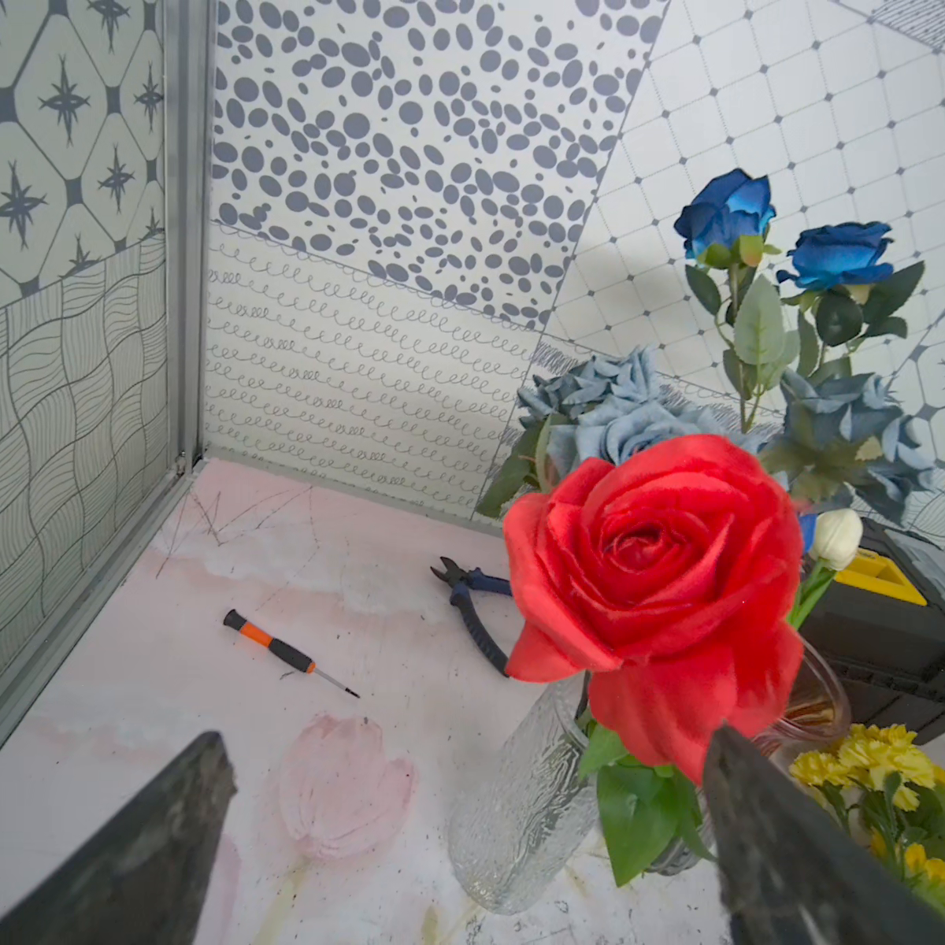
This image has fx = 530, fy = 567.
The red rose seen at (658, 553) — how much sideways and how much up or down to line up?
Right: 2.0 inches; up: 0.1 inches
how much further forward from fingertips to the red rose
2.1 inches
